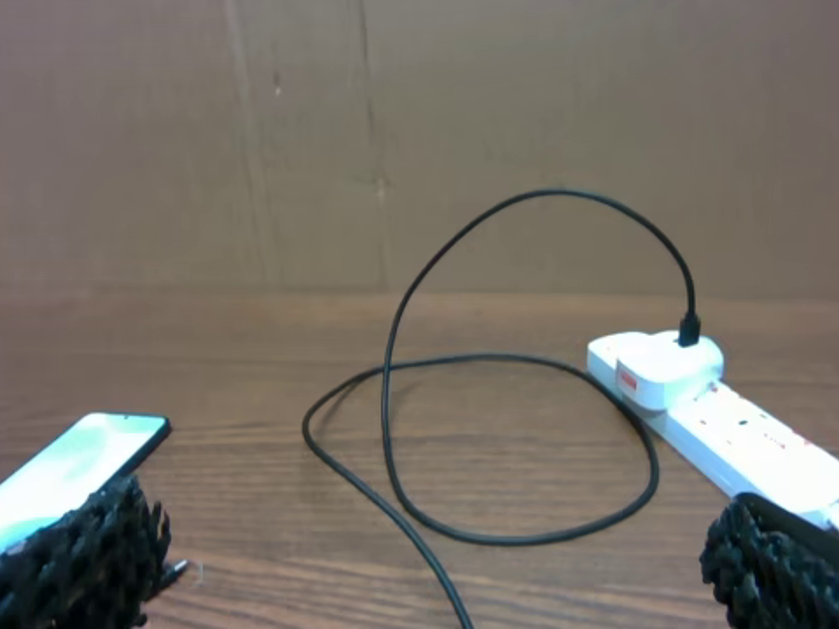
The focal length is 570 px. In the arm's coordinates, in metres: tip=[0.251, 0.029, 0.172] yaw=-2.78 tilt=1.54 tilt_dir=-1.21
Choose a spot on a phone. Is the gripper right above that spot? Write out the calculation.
Phone: at (107, 444)
Where the gripper would land: below the image
Gap right in the image: about -0.256 m
Gap up in the image: about 0.250 m
Image right, in the arm's axes = (cos(yaw), sin(yaw)) = (cos(-2.78), sin(-2.78)) = (-0.935, -0.354)
Image up, in the arm's axes = (-sin(yaw), cos(yaw)) = (0.354, -0.935)
Move = gap right * image right + gap up * image up = -0.256 * (-0.935, -0.354) + 0.250 * (0.354, -0.935) = (0.328, -0.143) m
Goal = tip + move = (0.251, 0.029) + (0.328, -0.143) = (0.579, -0.114) m
Length of the move = sqrt(0.328^2 + (-0.143)^2) = 0.358 m
Lined up (within 0.02 m)? 0.358 >= 0.02, so no
